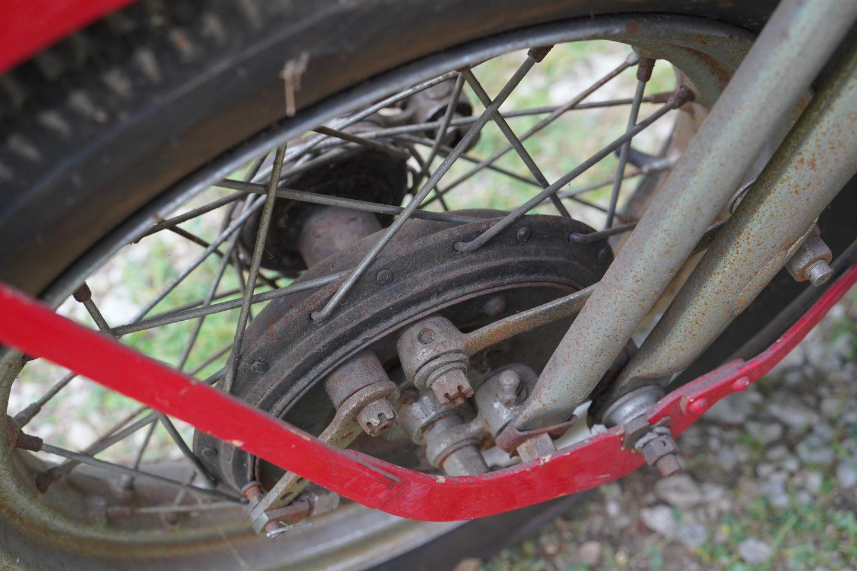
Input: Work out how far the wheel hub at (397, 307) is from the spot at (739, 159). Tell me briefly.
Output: About 177 millimeters.
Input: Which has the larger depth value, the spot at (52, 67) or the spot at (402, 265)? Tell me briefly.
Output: Probably the spot at (402, 265).
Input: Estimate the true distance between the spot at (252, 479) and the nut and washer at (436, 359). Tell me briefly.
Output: It comes to 131 millimeters.
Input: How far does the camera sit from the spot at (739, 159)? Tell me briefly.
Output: About 454 millimeters from the camera.
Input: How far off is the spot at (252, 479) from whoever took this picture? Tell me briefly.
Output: About 595 millimeters from the camera.
